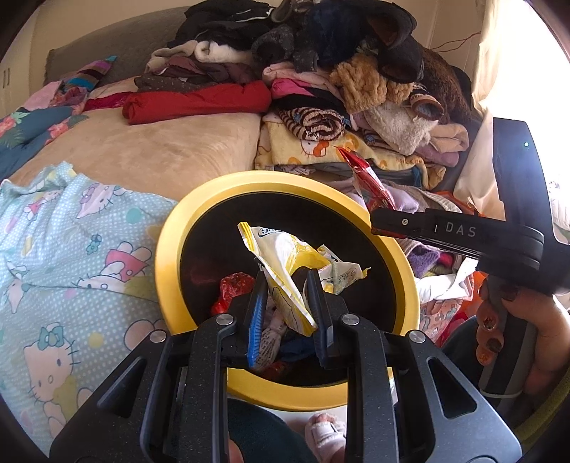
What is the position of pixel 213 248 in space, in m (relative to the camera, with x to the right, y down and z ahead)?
(-0.092, 0.028, 0.274)

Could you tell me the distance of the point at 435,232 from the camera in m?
0.11

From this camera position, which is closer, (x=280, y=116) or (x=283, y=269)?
(x=283, y=269)

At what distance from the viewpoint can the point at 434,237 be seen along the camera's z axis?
0.11 metres

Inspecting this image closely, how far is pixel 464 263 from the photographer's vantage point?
16.92 inches

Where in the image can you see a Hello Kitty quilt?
(64, 256)

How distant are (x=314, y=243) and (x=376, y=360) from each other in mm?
275

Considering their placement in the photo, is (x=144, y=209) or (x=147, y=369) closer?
(x=147, y=369)

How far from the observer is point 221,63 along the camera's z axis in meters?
0.63

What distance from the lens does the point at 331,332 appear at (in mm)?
74

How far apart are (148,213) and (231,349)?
0.23 m

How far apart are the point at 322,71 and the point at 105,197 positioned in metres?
0.70

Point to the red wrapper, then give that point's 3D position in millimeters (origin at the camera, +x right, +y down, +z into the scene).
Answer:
(367, 180), at (76, -42, 188)

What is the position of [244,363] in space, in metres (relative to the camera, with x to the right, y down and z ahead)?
(-0.014, 0.049, 0.066)

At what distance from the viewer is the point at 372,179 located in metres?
0.19

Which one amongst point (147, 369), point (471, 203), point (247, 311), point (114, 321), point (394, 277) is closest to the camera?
point (147, 369)

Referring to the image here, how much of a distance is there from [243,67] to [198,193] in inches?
28.75

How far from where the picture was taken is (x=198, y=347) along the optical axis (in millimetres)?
63

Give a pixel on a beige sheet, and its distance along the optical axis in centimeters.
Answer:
(153, 150), 39.7 centimeters

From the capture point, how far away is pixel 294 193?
297 mm
